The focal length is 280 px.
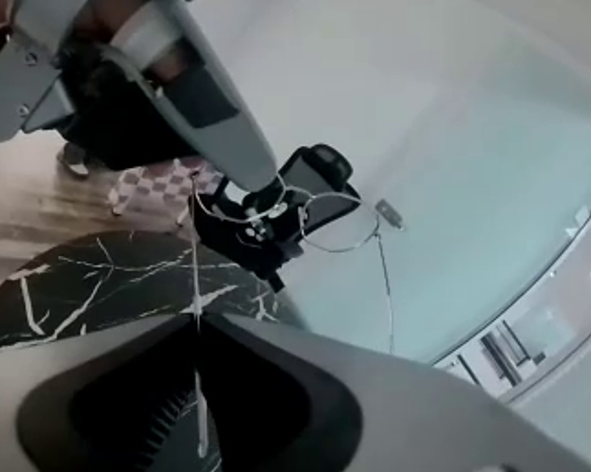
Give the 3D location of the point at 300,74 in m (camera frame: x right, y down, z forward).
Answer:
(0.109, -1.301, 2.062)

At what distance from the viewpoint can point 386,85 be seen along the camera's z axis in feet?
5.70

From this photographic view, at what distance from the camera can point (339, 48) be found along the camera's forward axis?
1.90 meters

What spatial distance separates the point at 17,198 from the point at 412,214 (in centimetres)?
230.8

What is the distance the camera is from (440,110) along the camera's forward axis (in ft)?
5.21

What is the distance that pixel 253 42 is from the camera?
2.33m

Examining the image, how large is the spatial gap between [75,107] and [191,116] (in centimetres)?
5.5

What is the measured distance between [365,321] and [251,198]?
1052 millimetres

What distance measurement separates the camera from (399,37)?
1.68m

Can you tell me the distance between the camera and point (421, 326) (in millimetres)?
1659

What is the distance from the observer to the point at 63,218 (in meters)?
1.22

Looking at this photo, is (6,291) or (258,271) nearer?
(6,291)

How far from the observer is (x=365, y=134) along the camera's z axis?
5.960ft

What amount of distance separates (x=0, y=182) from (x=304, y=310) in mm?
2135

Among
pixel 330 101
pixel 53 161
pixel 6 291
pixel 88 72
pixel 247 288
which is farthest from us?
pixel 330 101

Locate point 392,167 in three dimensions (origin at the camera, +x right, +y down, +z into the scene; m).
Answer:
(0.613, -0.403, 1.732)

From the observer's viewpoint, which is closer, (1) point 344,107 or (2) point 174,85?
(2) point 174,85
